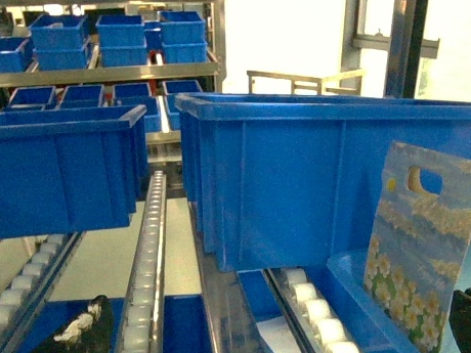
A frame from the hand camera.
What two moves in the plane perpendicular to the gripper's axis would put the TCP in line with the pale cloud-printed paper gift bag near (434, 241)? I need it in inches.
right by 4.9in and down by 3.7in

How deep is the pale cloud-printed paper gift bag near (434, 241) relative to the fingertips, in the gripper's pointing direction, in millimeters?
~164mm

